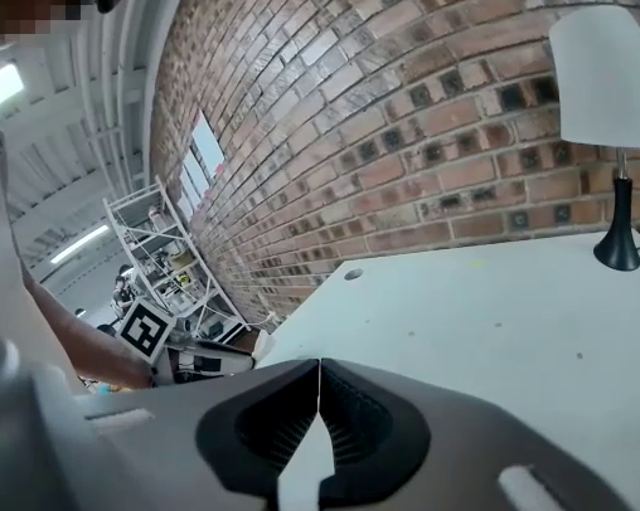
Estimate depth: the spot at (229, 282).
66.6 inches.
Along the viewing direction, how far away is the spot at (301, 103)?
18.3 inches.
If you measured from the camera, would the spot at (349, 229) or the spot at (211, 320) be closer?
The spot at (349, 229).
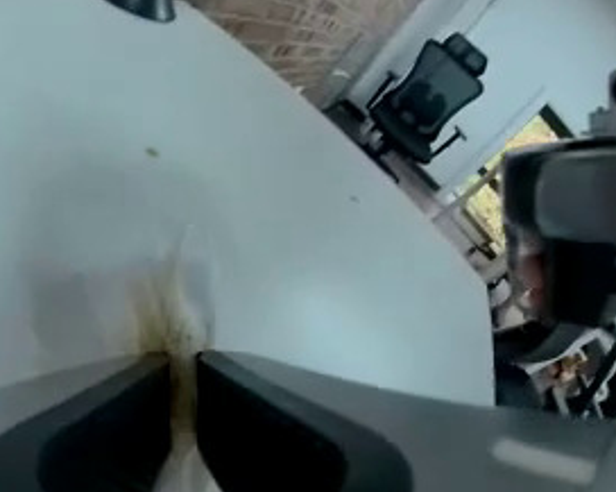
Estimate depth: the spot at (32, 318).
3.5 inches.
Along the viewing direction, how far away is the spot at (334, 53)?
63.2 inches.
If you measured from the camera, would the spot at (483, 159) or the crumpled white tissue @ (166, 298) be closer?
The crumpled white tissue @ (166, 298).
